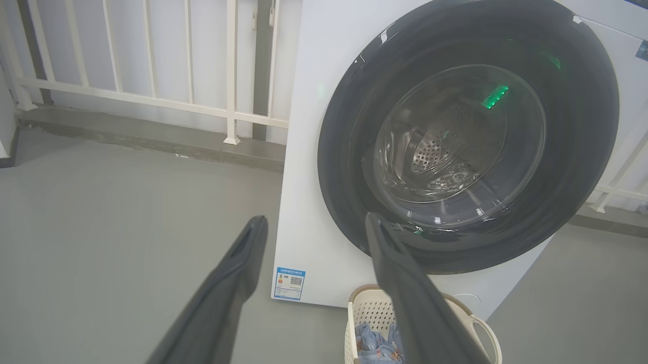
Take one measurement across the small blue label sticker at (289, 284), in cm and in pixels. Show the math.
Physical size: about 6.4 cm
Endpoints: (275, 282), (303, 286)
Size in pixels = sqrt((303 - 275)^2 + (286 - 282)^2) = 28 px
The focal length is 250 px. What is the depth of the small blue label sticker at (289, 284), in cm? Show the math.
Distance = focal length * physical size / size in pixels = 250 * 6.4 / 28 = 57.1 cm
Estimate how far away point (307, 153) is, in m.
0.437
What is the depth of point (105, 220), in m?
0.756
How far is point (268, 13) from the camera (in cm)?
98.3
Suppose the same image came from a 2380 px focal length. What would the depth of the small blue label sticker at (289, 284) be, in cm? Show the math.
Distance = focal length * physical size / size in pixels = 2380 * 6.4 / 28 = 544.0 cm
